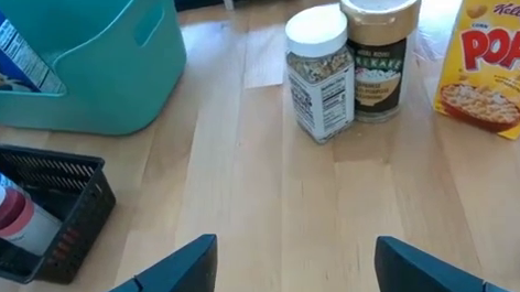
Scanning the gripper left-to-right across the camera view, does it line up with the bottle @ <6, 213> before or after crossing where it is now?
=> Before.
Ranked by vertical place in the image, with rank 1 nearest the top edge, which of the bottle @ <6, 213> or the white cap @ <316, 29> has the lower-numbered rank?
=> The white cap.
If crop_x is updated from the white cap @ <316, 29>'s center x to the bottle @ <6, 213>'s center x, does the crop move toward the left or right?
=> Left.
